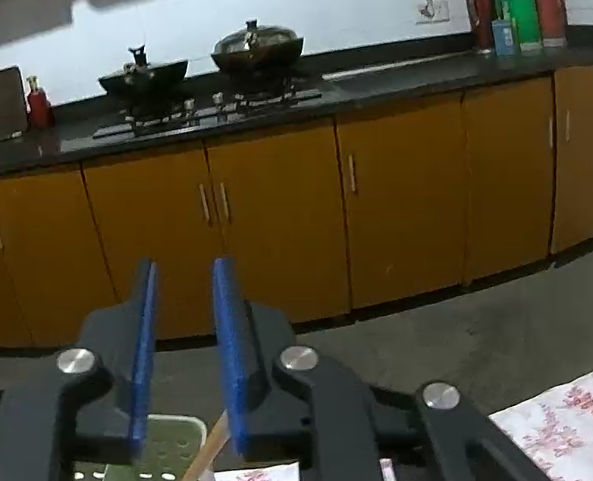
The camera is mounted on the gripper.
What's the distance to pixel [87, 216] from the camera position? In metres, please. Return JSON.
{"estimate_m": 1.33}

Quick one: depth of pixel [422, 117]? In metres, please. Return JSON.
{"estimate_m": 1.34}

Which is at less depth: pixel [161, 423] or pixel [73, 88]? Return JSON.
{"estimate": "pixel [161, 423]"}

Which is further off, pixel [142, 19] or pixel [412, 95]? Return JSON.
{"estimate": "pixel [142, 19]"}

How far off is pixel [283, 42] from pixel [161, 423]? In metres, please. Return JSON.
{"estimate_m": 1.33}

